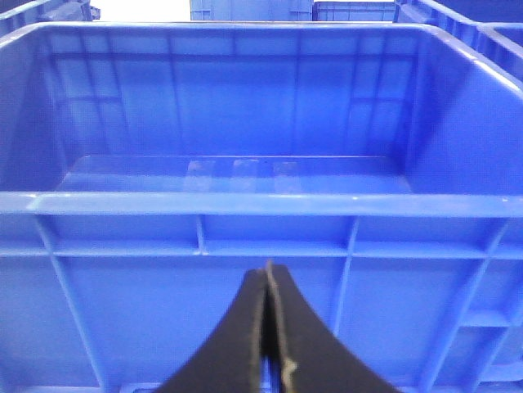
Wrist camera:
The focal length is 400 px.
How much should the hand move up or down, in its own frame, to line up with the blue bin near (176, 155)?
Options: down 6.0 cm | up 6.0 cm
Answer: down 6.0 cm
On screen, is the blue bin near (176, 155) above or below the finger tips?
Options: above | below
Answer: above
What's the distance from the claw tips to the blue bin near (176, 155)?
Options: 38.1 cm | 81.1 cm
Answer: 38.1 cm
